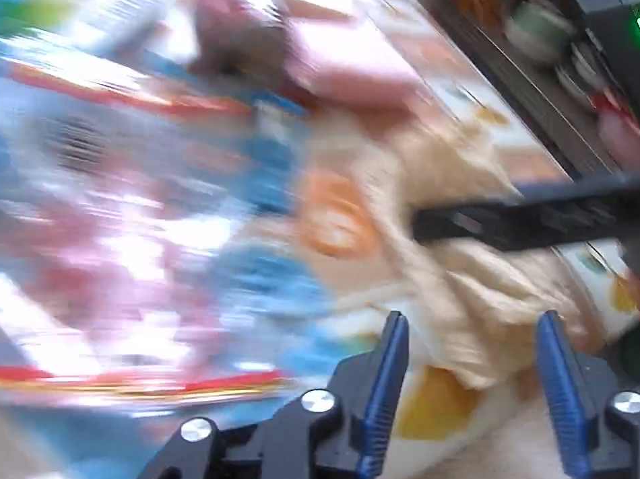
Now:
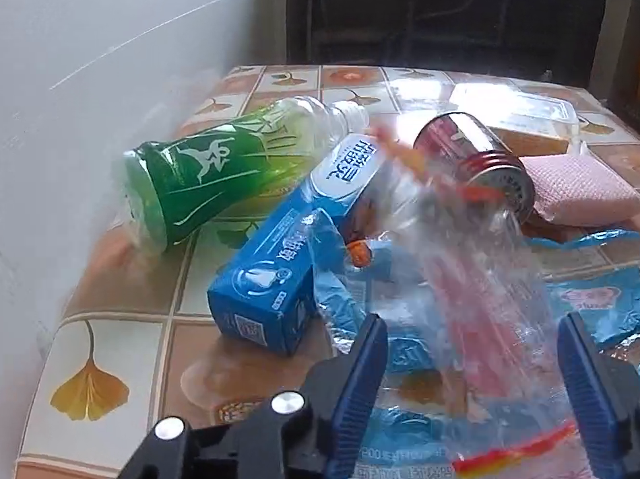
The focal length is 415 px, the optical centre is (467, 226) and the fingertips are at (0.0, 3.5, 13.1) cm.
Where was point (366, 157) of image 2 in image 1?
[133, 7]
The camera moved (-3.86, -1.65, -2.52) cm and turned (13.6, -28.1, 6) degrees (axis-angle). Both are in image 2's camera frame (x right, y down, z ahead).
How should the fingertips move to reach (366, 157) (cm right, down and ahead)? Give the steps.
In image 1: (133, 7)
Lens distortion: too large to triangulate
Depth ≈ 30.2 cm
Right of the camera ≈ -7.5 cm
Down from the camera ≈ -5.2 cm
From the fingertips = (right, down, depth) - fingertips = (-7.5, -5.2, 30.2) - (0.0, 3.5, 13.1) = (-7.5, -8.7, 17.1) cm
If I closed now, would that point be between the fingertips? no
